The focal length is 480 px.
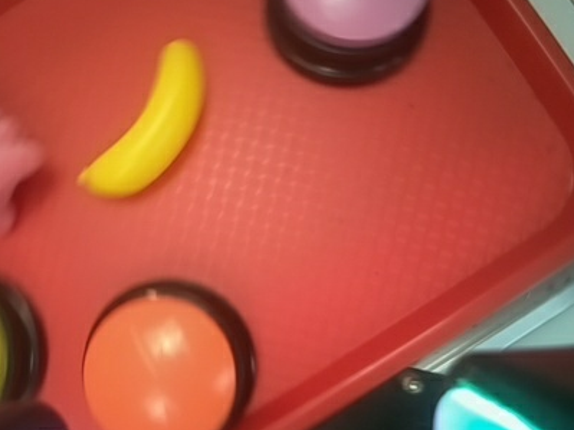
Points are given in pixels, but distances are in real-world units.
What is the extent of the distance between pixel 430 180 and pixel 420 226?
0.025 metres

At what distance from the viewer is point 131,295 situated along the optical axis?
22.1 cm

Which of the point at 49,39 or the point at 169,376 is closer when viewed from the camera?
the point at 169,376

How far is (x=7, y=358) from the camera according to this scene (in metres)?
0.210

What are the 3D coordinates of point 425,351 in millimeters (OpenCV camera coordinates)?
(68, 66, 229)

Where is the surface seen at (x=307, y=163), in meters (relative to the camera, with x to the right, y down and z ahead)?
(0.011, -0.027, 0.254)

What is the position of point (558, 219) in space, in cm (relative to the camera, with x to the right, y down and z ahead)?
(14.4, 0.2, 25.3)

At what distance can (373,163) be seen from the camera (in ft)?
0.838

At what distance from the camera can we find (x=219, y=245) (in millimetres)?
247

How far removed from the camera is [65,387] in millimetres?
235

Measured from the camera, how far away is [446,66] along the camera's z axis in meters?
0.265

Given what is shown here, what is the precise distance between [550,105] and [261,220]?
6.60 inches

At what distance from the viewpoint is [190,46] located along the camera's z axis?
0.254m

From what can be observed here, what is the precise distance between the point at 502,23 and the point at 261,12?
13.1cm

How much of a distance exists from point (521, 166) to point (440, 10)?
9.5 centimetres

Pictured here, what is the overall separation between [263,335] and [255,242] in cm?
4.9

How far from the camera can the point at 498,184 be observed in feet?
0.842

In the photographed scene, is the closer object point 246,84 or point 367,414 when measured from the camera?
point 367,414

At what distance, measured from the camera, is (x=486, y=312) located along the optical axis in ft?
0.771

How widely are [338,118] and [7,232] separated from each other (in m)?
0.189
